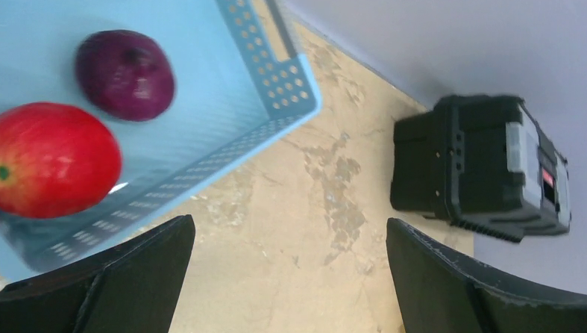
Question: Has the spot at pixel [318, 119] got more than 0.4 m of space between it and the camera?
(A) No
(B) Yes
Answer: (B)

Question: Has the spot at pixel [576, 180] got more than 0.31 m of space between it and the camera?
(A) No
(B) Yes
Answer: (B)

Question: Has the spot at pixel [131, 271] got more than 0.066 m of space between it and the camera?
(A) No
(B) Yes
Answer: (B)

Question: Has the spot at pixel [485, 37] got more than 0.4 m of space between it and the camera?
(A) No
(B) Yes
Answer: (B)

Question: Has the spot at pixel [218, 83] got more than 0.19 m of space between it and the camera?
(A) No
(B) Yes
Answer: (B)

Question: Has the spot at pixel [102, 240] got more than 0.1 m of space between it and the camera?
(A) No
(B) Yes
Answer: (B)

